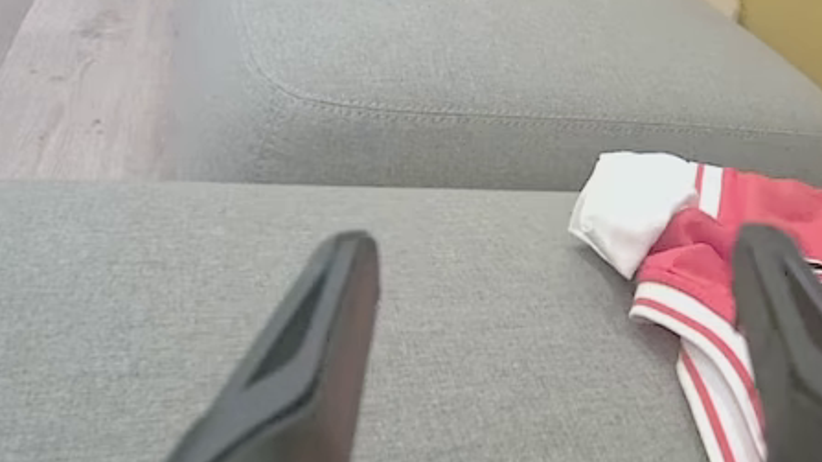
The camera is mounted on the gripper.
The white sleeve near column 642, row 181 has a width of 39 millimeters.
Seen from the camera, the white sleeve near column 642, row 181 lies at a depth of 389 millimeters.
